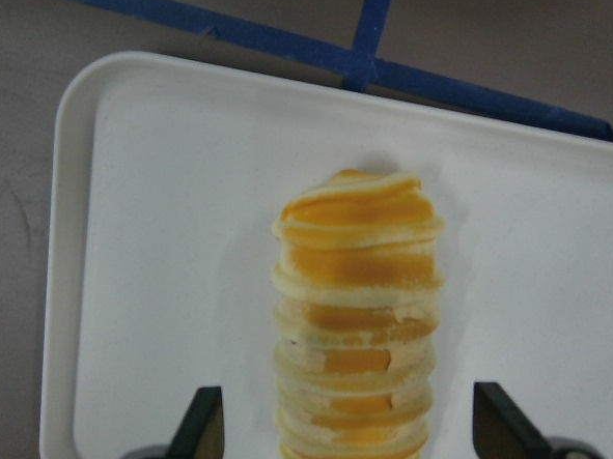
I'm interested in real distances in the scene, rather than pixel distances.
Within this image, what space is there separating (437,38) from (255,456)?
8.22 inches

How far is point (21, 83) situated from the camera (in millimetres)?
200

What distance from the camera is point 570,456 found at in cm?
10.3

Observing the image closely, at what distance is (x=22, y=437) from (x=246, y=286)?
0.475 feet

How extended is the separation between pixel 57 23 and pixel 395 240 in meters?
0.160

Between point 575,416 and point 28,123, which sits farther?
point 575,416

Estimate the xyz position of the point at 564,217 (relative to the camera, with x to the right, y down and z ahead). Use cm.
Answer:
(10.9, -0.5, 20.2)

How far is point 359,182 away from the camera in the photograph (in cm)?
17.5

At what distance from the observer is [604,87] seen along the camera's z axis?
7.50 inches

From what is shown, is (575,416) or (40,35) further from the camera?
(575,416)

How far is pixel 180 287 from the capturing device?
0.218 meters

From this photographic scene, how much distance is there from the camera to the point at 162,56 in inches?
7.32

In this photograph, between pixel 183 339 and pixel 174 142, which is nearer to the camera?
pixel 174 142

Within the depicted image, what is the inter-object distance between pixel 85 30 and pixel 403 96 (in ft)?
0.430

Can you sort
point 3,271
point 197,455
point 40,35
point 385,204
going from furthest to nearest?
point 3,271
point 40,35
point 385,204
point 197,455

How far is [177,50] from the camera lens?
194 millimetres

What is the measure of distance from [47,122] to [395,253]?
0.507ft

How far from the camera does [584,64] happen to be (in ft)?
0.619

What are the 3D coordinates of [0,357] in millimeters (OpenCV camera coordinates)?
(-148, 62, 234)

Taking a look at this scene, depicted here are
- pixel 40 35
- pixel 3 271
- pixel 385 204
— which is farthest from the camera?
pixel 3 271

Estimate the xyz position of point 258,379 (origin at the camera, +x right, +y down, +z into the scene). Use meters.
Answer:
(-0.023, 0.071, 0.228)

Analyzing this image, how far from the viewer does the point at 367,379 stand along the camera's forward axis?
18.0 centimetres

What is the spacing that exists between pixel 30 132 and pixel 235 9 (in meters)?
0.102
